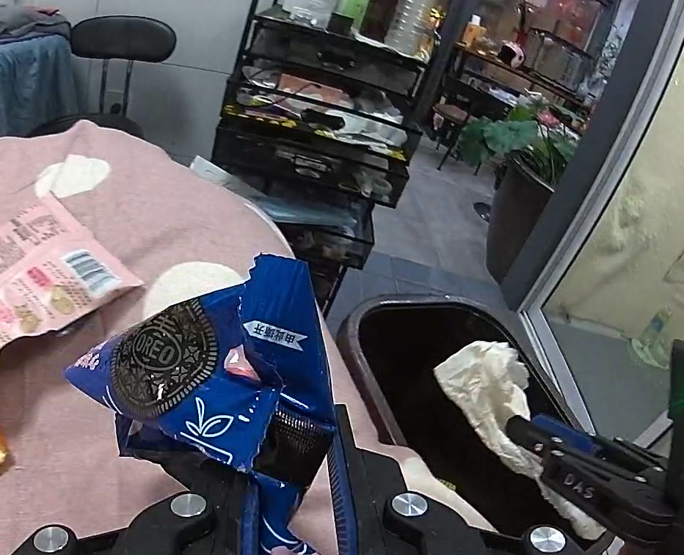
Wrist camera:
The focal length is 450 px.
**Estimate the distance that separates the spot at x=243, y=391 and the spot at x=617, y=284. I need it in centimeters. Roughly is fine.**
roughly 199 centimeters

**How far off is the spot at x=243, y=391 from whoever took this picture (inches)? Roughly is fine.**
roughly 4 inches

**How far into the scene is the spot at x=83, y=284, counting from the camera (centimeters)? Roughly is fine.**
roughly 22 centimeters

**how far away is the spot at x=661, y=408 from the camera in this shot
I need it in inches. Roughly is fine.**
roughly 59 inches

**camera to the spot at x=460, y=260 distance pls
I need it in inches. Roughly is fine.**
roughly 88 inches

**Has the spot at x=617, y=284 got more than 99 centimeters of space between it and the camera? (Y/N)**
Y

